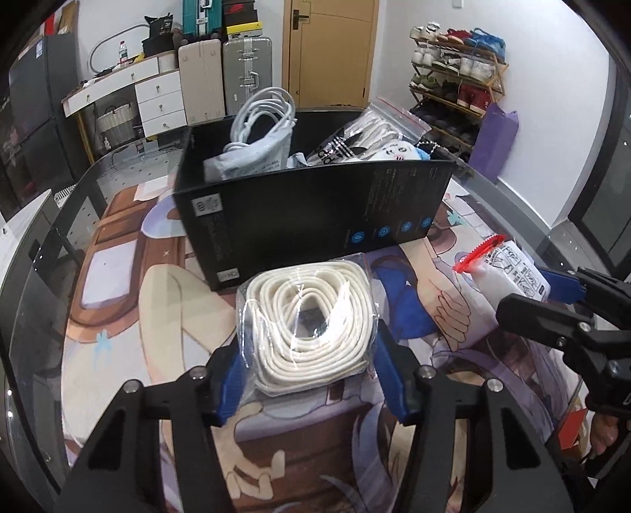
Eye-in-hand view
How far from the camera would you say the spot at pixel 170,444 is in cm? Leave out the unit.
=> 8.1
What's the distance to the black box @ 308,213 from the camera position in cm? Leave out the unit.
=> 12.8
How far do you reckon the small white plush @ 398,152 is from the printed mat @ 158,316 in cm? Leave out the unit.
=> 19.1
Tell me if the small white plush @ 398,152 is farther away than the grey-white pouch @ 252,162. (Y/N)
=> Y
